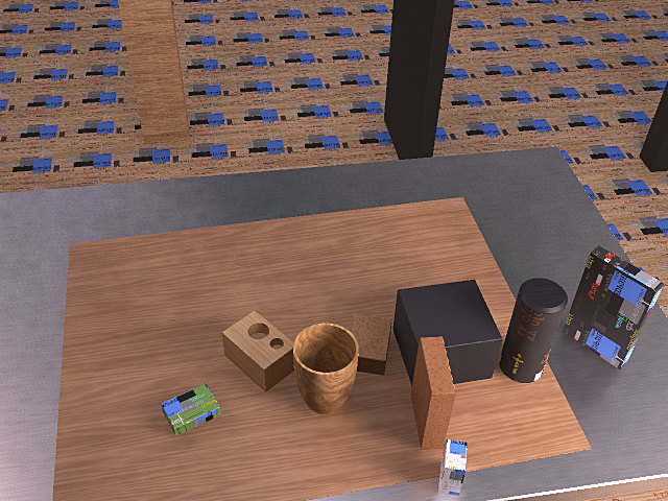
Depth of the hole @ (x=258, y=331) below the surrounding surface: 1.8 centimetres
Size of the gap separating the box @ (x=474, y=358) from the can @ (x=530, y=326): 1.4 centimetres
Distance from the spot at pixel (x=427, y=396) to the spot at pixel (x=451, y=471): 7.8 centimetres
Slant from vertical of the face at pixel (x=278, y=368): 0 degrees
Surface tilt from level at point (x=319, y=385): 88 degrees
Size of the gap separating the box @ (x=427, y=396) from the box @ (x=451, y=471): 1.9 centimetres
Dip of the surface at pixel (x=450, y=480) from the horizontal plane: 90 degrees
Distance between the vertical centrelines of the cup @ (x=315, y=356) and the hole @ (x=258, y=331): 10.2 centimetres
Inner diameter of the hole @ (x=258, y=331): 2.6 centimetres
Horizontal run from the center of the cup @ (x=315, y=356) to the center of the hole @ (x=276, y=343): 7.2 centimetres
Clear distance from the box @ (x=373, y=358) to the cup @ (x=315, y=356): 1.6 centimetres
